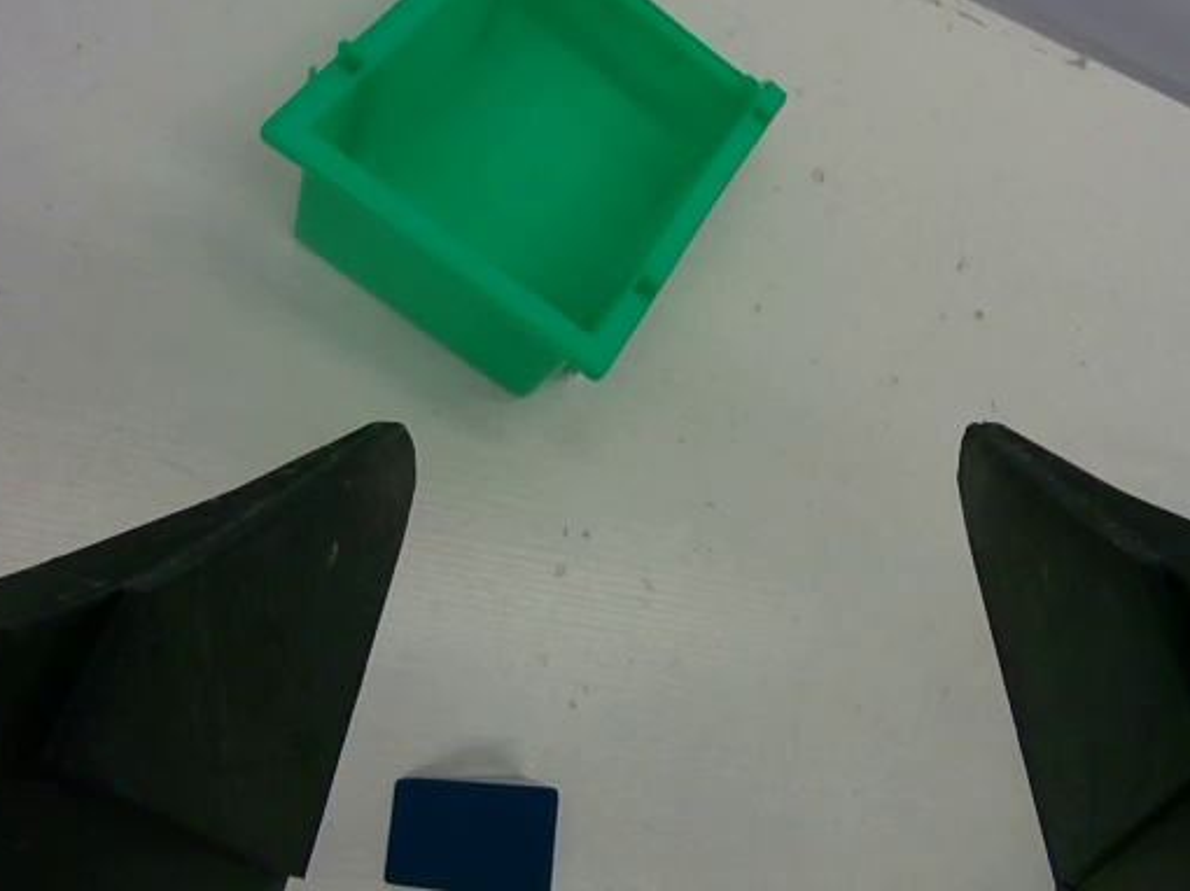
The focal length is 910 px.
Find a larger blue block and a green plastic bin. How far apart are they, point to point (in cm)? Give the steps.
Larger blue block: at (460, 833), depth: about 27.2 cm
Green plastic bin: at (516, 150), depth: about 37.9 cm
Difference across the image: about 22.8 cm
Depth difference = 37.9 - 27.2 = 10.7 cm
Distance = sqrt(difference across the image^2 + depth difference^2) = sqrt(22.8^2 + 10.7^2) = 25.2 cm
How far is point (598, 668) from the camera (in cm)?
32.7
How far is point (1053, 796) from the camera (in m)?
0.11
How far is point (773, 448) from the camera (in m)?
0.39
